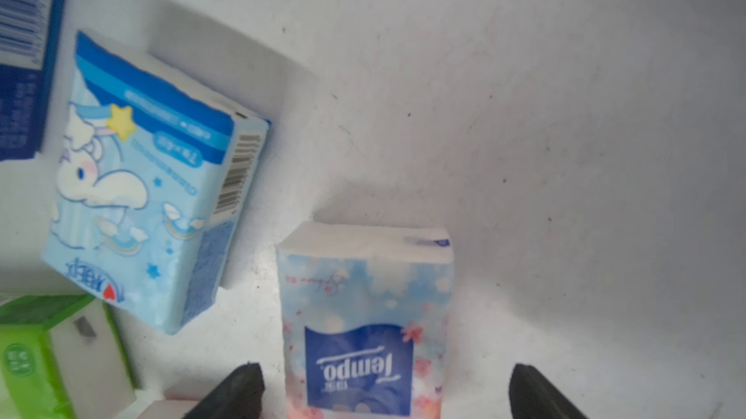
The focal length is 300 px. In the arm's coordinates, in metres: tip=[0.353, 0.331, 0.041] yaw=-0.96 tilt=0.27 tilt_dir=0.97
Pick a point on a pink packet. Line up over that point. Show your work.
Pink packet: pixel (362, 341)
Spot straight below the gripper: (388, 382)
Offset right in the image: about -0.007 m
Offset up in the image: about 0.015 m
Image right, in the arm's axes = (cos(yaw), sin(yaw)) = (cos(-0.96), sin(-0.96)) = (0.574, -0.819)
Image up, in the arm's axes = (-sin(yaw), cos(yaw)) = (0.819, 0.574)
Move = offset right * image right + offset up * image up = -0.007 * (0.574, -0.819) + 0.015 * (0.819, 0.574) = (0.008, 0.014) m
Target = tip + move = (0.353, 0.331) + (0.008, 0.014) = (0.361, 0.345) m
Length of the move = sqrt(0.008^2 + 0.014^2) = 0.016 m
Lined up before the move (within 0.02 m)? 0.016 < 0.02, so yes
